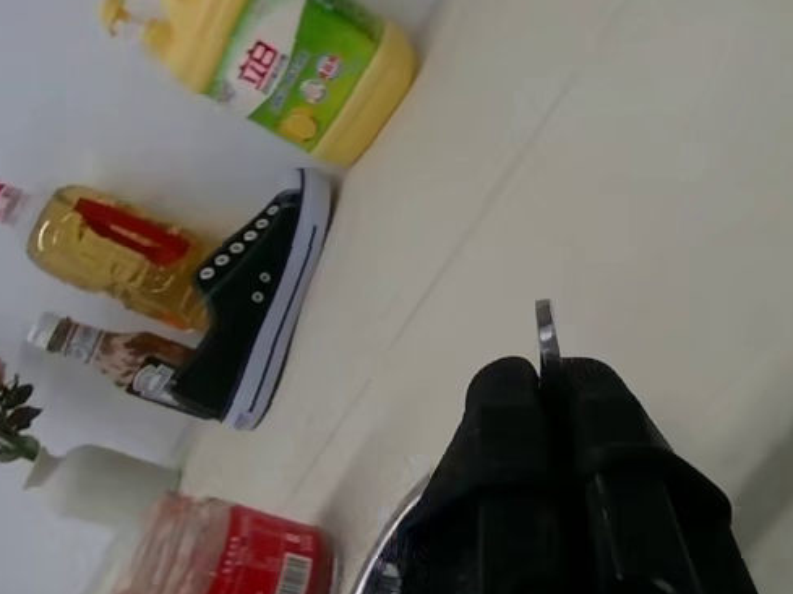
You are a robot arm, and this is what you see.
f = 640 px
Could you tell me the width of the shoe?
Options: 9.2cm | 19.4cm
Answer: 9.2cm
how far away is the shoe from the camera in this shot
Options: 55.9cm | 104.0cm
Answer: 55.9cm
